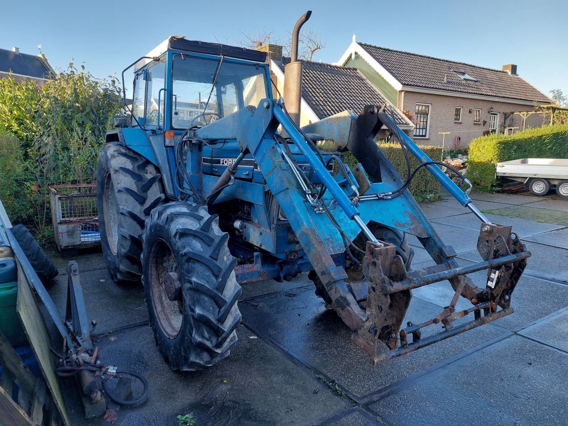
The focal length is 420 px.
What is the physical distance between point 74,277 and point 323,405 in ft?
6.64

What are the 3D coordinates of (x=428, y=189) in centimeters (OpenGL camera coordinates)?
(406, 66, -1164)

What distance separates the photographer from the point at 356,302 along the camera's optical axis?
2532mm

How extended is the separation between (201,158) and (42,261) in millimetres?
2221

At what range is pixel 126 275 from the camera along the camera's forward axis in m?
4.42

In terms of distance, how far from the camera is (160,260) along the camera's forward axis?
3.41 m

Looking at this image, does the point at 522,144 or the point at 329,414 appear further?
the point at 522,144

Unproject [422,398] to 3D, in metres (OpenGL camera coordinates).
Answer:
(0.96, -1.28, -2.88)

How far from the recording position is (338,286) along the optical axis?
2544 mm

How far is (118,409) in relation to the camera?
8.75 feet

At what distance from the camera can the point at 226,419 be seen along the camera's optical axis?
2.60 metres

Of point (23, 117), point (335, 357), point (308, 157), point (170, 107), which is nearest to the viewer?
point (308, 157)

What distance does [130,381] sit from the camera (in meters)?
2.86

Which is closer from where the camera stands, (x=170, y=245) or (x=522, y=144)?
(x=170, y=245)

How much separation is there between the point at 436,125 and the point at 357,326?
2000 centimetres

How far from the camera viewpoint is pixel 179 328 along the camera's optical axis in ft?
10.6

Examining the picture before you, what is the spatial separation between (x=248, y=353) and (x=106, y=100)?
6.92 m

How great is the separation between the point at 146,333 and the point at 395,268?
243 centimetres

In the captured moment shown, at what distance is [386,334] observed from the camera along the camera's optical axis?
2.35 m

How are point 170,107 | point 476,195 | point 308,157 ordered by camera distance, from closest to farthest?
point 308,157
point 170,107
point 476,195

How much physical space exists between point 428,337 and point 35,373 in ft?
7.83

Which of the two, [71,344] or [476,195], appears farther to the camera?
[476,195]

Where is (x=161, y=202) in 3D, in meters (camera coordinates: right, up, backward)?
(-1.26, 0.11, -4.29)
